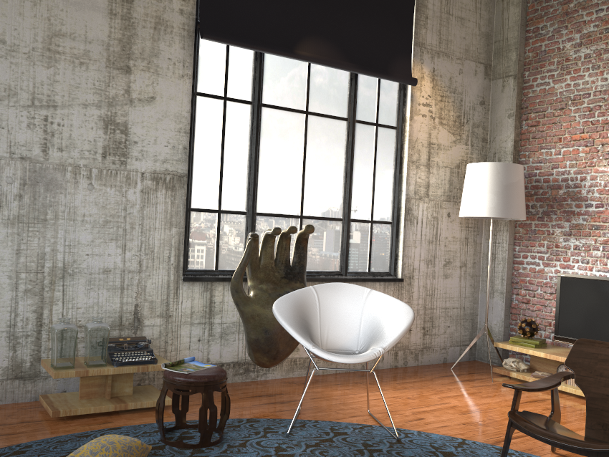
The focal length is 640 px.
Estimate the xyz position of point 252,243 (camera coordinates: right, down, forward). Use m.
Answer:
(-0.42, 0.13, 5.20)

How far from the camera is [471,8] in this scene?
7361 millimetres

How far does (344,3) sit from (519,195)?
2.64 metres

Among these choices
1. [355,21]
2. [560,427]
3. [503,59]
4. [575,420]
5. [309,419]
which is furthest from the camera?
[503,59]

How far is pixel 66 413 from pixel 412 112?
179 inches

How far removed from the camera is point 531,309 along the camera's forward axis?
23.1 ft

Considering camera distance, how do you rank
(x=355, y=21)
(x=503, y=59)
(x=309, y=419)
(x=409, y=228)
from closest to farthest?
(x=309, y=419) < (x=355, y=21) < (x=409, y=228) < (x=503, y=59)

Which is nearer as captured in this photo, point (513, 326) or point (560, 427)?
point (560, 427)

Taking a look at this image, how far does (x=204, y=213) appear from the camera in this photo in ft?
18.9

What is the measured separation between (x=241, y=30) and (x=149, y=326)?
275cm

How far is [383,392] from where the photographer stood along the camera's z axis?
227 inches

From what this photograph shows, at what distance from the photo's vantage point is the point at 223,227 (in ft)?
19.2

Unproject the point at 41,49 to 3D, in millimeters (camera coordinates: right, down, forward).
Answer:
(-2017, -1369, 4896)

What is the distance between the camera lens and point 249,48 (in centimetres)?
572

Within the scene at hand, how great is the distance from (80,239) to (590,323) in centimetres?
472

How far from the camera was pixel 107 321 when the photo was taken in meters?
5.21

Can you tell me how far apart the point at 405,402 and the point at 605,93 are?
373 centimetres

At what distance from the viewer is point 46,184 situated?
16.2ft

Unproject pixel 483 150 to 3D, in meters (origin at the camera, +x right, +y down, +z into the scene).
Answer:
(2.12, -0.92, 7.53)

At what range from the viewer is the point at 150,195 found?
17.7 feet

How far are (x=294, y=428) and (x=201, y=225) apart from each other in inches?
81.9

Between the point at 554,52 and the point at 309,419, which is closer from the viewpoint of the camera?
the point at 309,419

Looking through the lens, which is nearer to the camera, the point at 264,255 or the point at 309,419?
the point at 309,419
